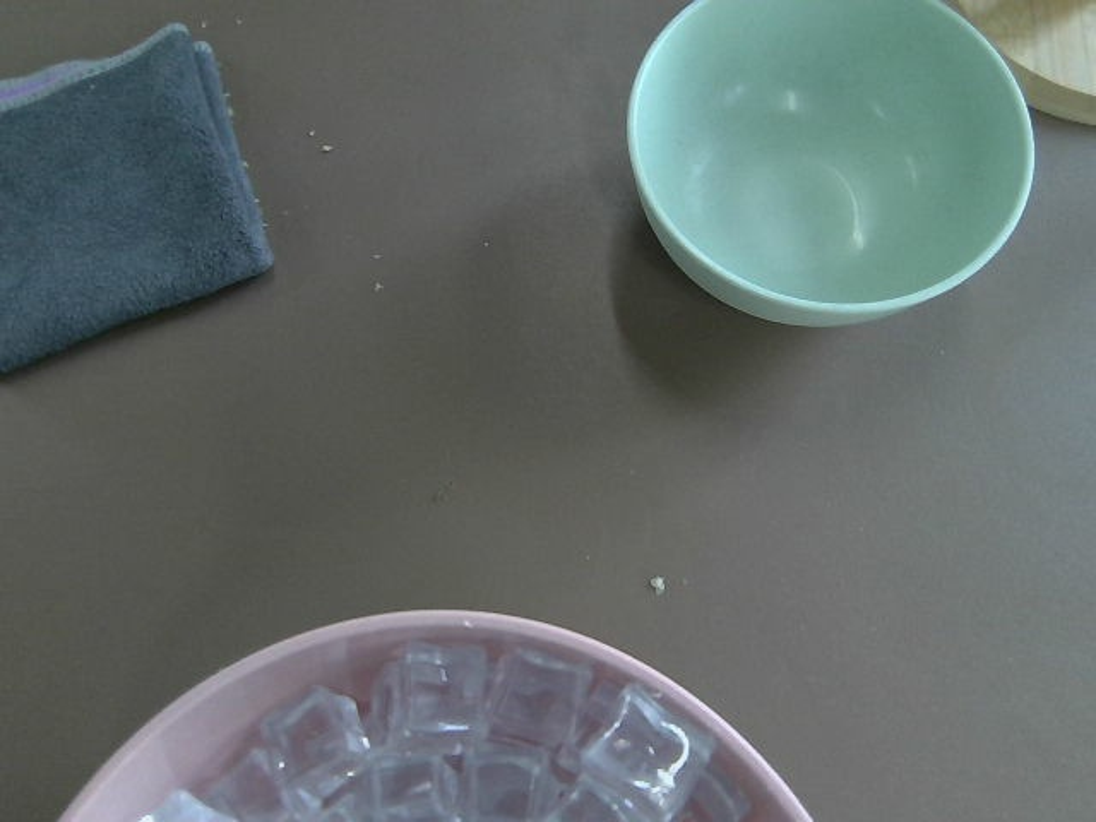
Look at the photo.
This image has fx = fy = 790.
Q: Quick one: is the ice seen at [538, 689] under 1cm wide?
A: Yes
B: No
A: B
